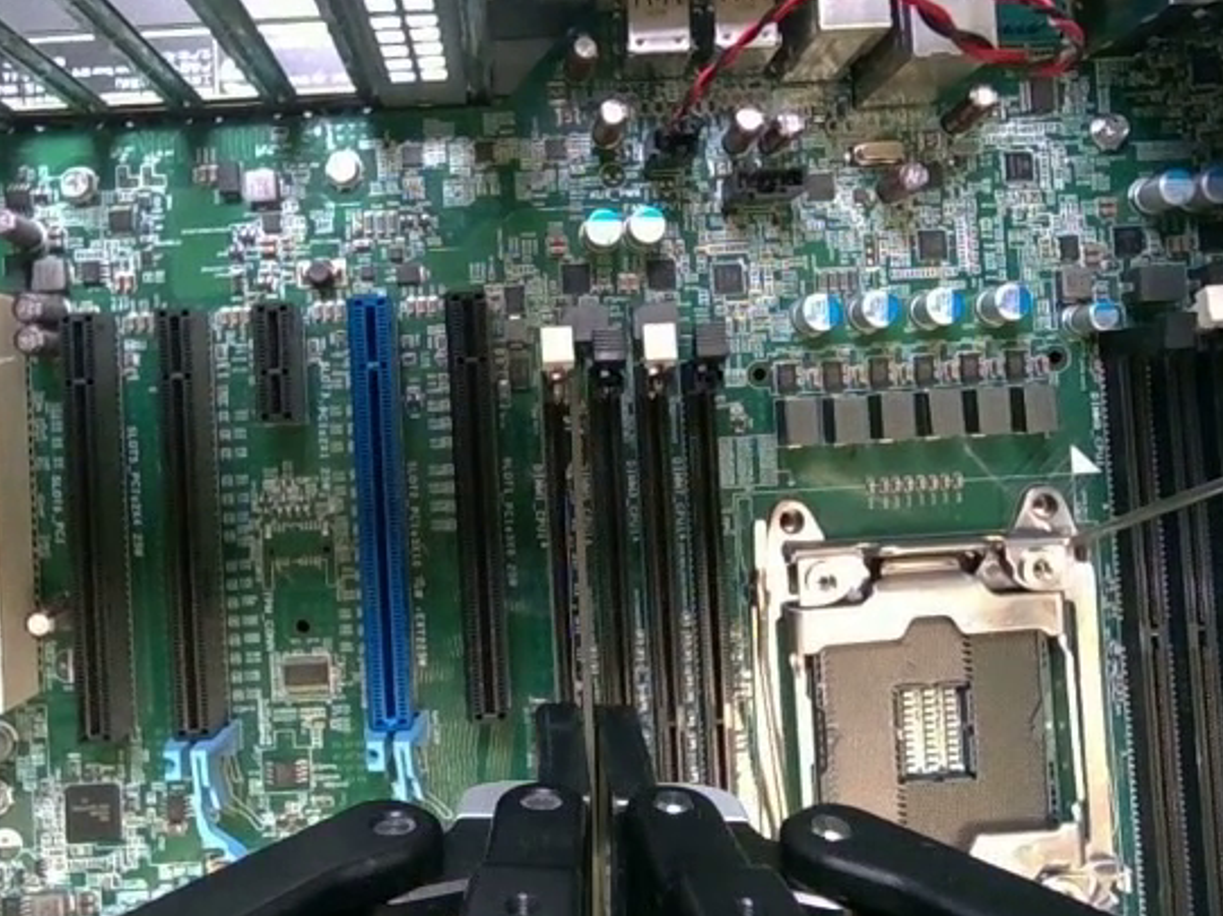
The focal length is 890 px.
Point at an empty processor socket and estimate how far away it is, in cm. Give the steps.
Position in the image: (925, 711)
Endpoints: (755, 711), (1105, 696)
Size in the image = √((1105 − 755)² + (711 − 696)²) = 350 px
Physical size ≈ 7.7 cm
Depth = focal length × physical size / size in the image = 890 × 7.7 / 350 = 19.6 cm
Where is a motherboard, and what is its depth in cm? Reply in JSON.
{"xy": [317, 589], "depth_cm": 19.2}
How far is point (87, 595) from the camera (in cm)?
18.6
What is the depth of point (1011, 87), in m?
0.197
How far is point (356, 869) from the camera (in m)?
0.087
